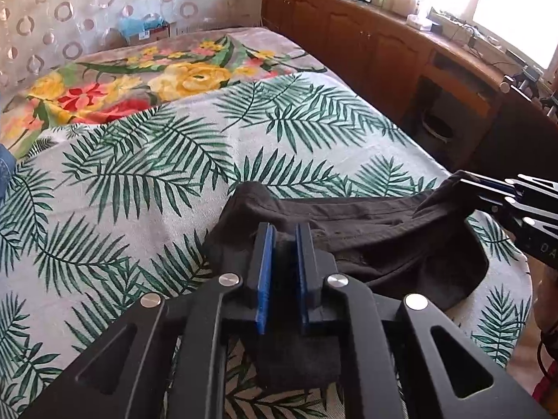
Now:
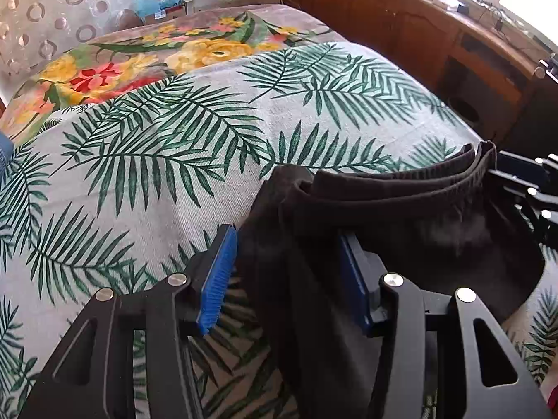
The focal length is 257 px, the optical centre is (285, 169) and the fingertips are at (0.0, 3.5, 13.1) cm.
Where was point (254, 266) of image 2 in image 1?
[221, 259]
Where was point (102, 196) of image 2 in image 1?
[101, 207]
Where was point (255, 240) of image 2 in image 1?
[222, 243]
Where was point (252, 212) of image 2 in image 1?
[220, 220]
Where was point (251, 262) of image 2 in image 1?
[219, 256]
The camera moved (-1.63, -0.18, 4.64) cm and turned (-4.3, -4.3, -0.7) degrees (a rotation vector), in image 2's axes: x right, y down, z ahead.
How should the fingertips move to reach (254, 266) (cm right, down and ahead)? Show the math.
Match in image 1: (221, 259)
Lens distortion: too large to triangulate
Depth by eye ~ 13.0 cm
Right of the camera ~ -1.7 cm
Down from the camera ~ 5.2 cm
From the fingertips = (right, down, depth) - fingertips = (-1.7, 5.2, 13.0) - (0.0, 3.5, 13.1) = (-1.7, 1.7, -0.1) cm
Would closing now pinch that exact spot? maybe
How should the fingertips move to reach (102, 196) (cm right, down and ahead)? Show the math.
Match in image 1: (101, 207)
Lens distortion: too large to triangulate
Depth by eye ~ 15.5 cm
Right of the camera ~ -13.7 cm
Down from the camera ~ 2.0 cm
From the fingertips = (right, down, depth) - fingertips = (-13.7, 2.0, 15.5) - (0.0, 3.5, 13.1) = (-13.7, -1.5, 2.4) cm
Would closing now pinch that exact spot? no
